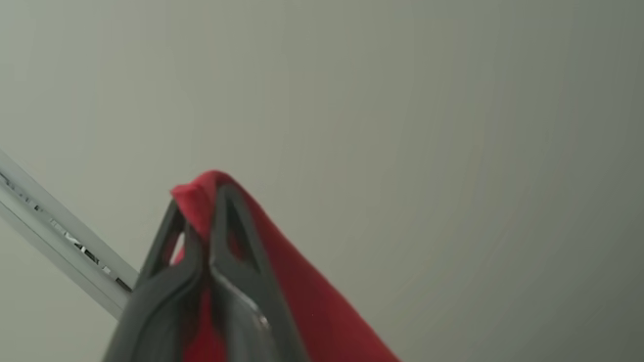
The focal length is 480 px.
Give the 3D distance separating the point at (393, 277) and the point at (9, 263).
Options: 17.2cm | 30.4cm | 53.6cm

53.6cm

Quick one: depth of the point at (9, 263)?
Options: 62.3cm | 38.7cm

62.3cm

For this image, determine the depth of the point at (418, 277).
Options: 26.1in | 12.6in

26.1in

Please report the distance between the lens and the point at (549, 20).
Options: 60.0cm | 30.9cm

60.0cm

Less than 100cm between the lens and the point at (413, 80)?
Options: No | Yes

Yes

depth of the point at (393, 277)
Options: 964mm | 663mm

663mm

